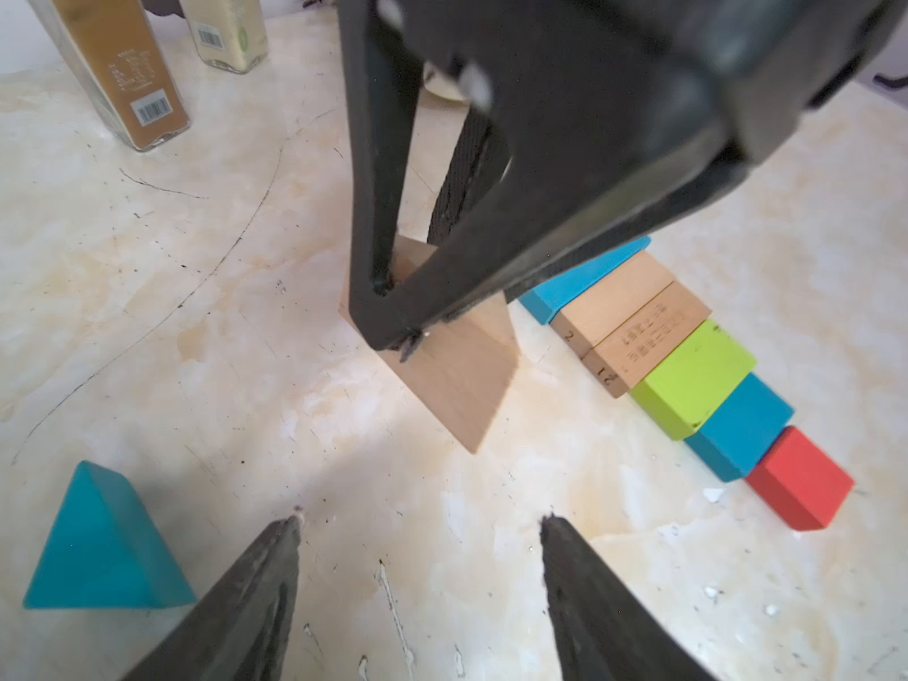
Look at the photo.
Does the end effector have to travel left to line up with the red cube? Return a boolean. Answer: false
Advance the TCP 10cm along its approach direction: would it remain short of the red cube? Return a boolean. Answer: false
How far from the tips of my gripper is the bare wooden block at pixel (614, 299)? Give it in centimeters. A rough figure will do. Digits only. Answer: 17
